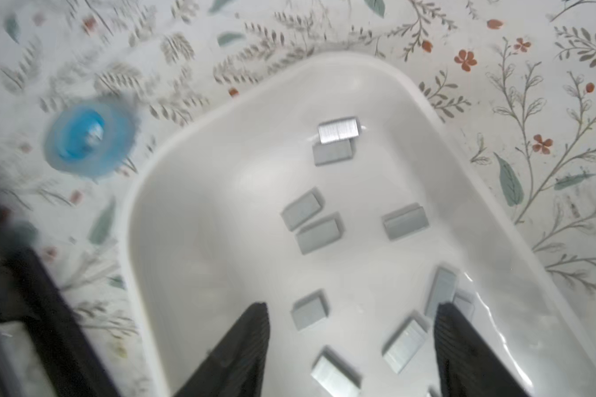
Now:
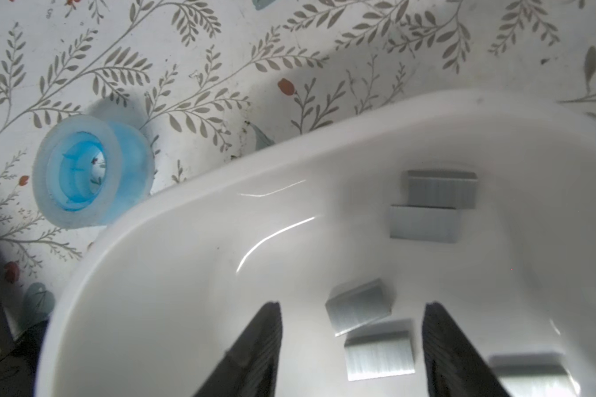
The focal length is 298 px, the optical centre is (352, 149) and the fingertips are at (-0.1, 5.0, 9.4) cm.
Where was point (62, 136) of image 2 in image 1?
[72, 113]
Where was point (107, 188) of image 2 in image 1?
[100, 151]
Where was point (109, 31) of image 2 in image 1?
[112, 50]
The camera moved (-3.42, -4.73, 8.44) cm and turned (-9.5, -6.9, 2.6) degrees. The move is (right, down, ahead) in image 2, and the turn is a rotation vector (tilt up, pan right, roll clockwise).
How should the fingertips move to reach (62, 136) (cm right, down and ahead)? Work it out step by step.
Match in image 1: (72, 113)
Lens distortion: small
With the camera's turn undone = (72, 113) rotated by (9.5, 6.9, -2.6) degrees = (124, 79)
Parallax in x = 124 - 62 = 62 px
Pixels from centre = 124 - 352 = -228 px
Depth = (focal length · move right - pixels from centre · move ahead) / parallax = (298 · (-3.42) - (-228) · 8.44) / 62 = (-1019.16 - (-1924.32)) / 62 = 905.16 / 62 = 14.6 cm
Right of the camera = (x - centre x) · depth / focal length = (62 - 352) · 14.6 / 298 = -14.2 cm
Down from the camera = (y - centre y) · depth / focal length = (136 - 149) · 14.6 / 298 = -0.6 cm
From the fingertips = (right, down, depth) - fingertips = (-14.2, -0.6, 14.6) - (-0.1, 5.0, 9.4) = (-14.1, -5.6, 5.2) cm
Between the fingers? no
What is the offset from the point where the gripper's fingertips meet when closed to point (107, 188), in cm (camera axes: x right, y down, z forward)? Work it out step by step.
Match in image 1: (100, 151)
Lens distortion: small
With the camera's turn undone = (100, 151) rotated by (9.5, 6.9, -2.6) degrees = (153, 113)
Parallax in y = 113 - 188 = -75 px
Pixels from centre = 113 - 149 = -36 px
Depth = (focal length · move down - pixels from centre · move ahead) / parallax = (298 · (-4.73) - (-36) · 8.44) / (-75) = (-1409.54 - (-303.84)) / (-75) = -1105.7 / (-75) = 14.7 cm
Right of the camera = (x - centre x) · depth / focal length = (107 - 352) · 14.7 / 298 = -12.1 cm
Down from the camera = (y - centre y) · depth / focal length = (188 - 149) · 14.7 / 298 = 1.9 cm
From the fingertips = (right, down, depth) - fingertips = (-12.1, 1.9, 14.7) - (-0.1, 5.0, 9.4) = (-12.0, -3.1, 5.3) cm
Between the fingers? no
